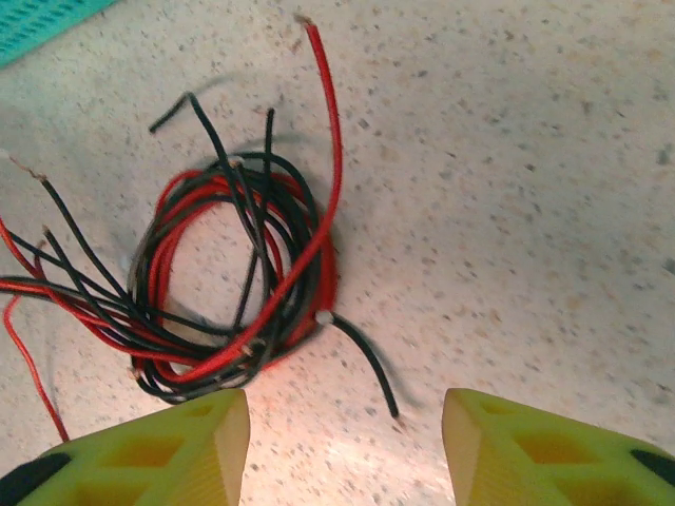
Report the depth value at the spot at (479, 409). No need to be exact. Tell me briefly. I'd estimate 0.08 m.
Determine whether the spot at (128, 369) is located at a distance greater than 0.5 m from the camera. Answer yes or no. no
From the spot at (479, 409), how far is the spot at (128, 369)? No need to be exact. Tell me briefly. 0.22 m or so.
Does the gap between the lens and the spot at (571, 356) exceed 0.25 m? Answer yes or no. no
